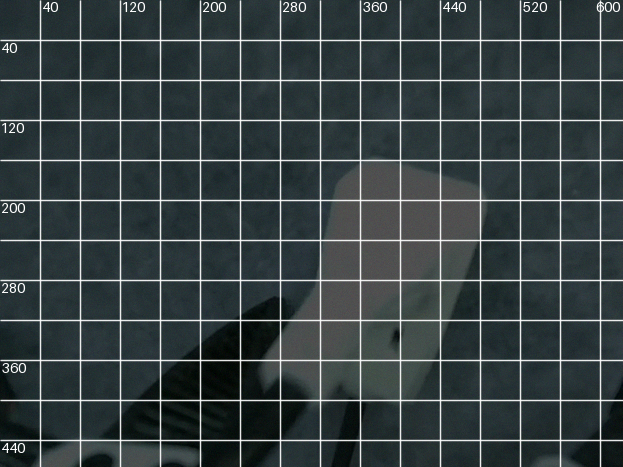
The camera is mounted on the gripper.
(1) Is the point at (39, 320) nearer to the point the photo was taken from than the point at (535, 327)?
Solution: No.
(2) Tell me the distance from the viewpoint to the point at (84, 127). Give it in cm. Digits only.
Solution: 11.6
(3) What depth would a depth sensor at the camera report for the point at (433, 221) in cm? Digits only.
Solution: 9.1
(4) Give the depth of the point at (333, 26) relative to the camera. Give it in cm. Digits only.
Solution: 10.0
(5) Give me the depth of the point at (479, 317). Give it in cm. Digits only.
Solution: 11.6
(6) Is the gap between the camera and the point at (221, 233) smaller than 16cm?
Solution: Yes.
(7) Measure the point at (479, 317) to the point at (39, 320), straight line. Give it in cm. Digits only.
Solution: 13.3
